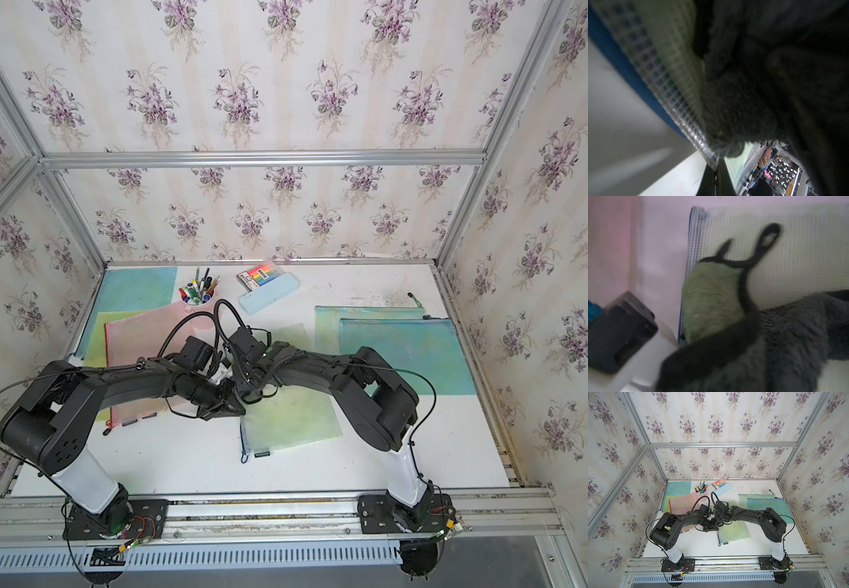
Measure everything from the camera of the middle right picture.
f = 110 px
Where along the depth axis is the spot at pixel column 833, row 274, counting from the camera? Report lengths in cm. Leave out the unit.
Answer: 10.7
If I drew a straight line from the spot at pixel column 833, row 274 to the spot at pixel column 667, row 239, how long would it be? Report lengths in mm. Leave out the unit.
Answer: 176
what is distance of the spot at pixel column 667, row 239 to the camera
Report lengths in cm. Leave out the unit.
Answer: 12.9
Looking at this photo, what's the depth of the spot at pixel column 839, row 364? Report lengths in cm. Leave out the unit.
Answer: 10.3
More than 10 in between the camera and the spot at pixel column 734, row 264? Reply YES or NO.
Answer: NO
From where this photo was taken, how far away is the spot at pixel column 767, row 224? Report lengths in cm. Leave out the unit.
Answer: 11.4
